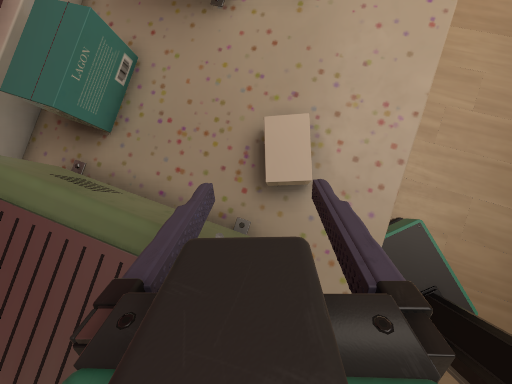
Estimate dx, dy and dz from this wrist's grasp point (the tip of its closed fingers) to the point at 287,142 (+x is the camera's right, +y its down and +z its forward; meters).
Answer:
(0.036, -0.064, 0.098)

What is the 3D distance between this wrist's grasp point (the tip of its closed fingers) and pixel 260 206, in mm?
138

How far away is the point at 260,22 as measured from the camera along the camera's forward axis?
32.8cm

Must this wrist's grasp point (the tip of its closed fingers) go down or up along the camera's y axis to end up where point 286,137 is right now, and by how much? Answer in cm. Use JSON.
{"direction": "up", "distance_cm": 7.0}

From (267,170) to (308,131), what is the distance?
0.073 m

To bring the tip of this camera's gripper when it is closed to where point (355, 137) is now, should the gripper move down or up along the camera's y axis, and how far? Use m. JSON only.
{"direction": "up", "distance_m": 0.078}

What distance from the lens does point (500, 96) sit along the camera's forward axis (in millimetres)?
1092

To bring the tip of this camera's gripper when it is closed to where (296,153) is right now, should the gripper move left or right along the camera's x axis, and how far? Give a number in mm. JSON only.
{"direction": "right", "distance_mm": 47}

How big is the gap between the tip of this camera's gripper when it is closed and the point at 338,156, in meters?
0.179

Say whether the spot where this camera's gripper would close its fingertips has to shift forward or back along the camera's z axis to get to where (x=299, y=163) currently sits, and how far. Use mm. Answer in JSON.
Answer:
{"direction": "forward", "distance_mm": 94}

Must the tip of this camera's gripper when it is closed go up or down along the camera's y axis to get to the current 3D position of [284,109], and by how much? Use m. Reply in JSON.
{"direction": "up", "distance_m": 0.125}

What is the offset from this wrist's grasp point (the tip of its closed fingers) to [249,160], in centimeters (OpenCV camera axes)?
(-1.5, -4.7, 14.4)

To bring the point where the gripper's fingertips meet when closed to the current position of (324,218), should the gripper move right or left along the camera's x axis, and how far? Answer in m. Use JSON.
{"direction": "right", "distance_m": 0.038}

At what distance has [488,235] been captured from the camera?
3.434 feet

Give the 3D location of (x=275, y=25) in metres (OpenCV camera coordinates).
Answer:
(0.031, -0.266, 0.325)

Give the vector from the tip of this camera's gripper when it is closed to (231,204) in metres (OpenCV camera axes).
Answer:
(-0.043, 0.021, 0.142)

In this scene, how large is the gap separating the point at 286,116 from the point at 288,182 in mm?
88

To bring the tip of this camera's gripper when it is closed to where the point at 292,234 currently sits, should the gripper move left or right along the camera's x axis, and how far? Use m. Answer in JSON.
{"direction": "right", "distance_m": 0.048}

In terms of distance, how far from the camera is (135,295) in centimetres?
6.2

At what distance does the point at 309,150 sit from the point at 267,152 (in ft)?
0.178
